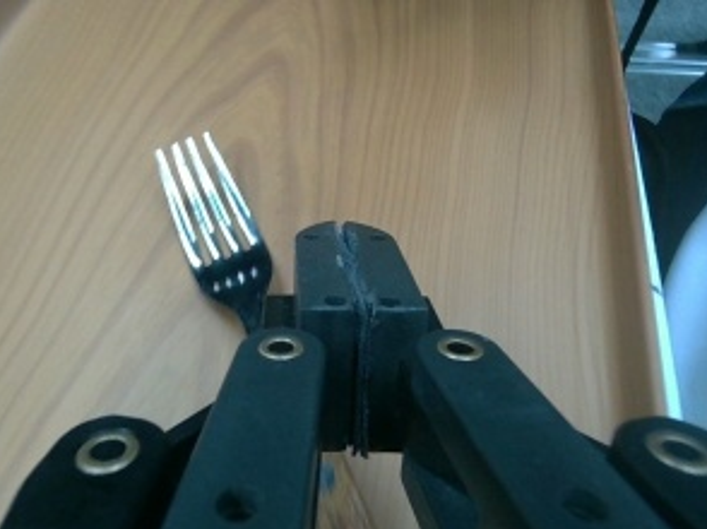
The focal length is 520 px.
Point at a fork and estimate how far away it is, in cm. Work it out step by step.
Position in the image: (224, 251)
Edges: (184, 248), (253, 219)
Span in the image = sqrt((253 - 184)^2 + (248 - 219)^2) = 75 px
Physical span ≈ 2.4 cm
Depth = focal length * physical span / span in the image = 520 * 2.4 / 75 = 16.6 cm
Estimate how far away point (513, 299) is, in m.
0.148
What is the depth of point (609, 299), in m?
0.145
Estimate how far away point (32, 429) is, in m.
0.142
